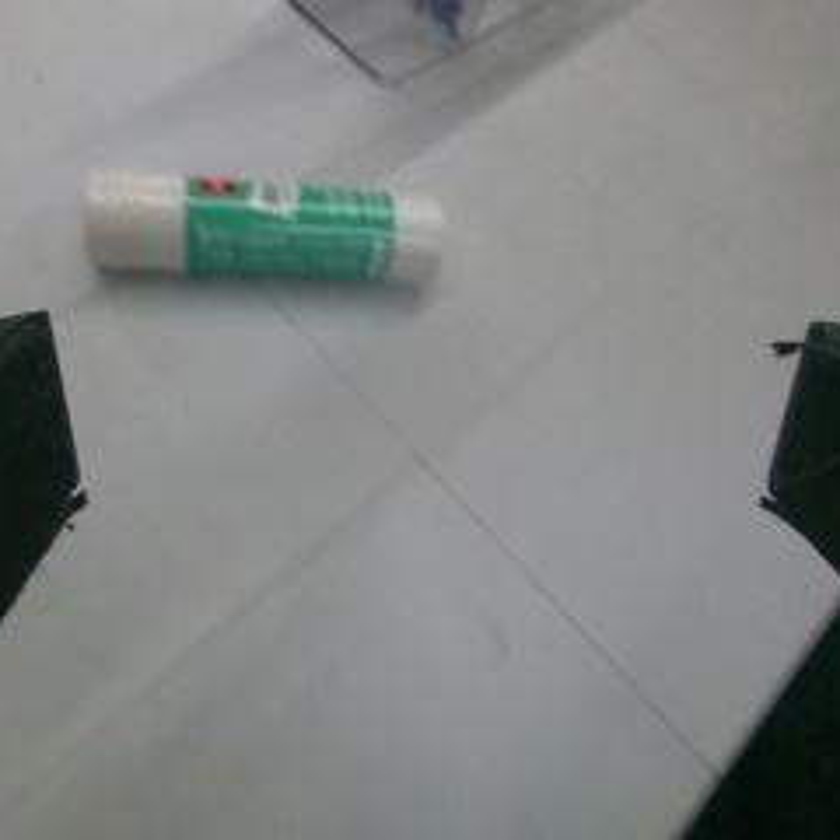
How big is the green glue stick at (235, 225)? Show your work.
Physical span: about 9.5 cm
Opposite edges: (88, 220), (441, 233)
Span in the image = sqrt((441 - 88)^2 + (233 - 220)^2) = 353 px
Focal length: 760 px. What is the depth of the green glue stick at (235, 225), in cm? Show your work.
Distance = focal length * physical span / span in the image = 760 * 9.5 / 353 = 20.5 cm
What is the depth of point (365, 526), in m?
0.195
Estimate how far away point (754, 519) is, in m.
0.220
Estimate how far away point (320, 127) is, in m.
0.252
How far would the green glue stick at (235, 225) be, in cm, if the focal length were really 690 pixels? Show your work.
Distance = focal length * physical span / span in the image = 690 * 9.5 / 353 = 18.6 cm
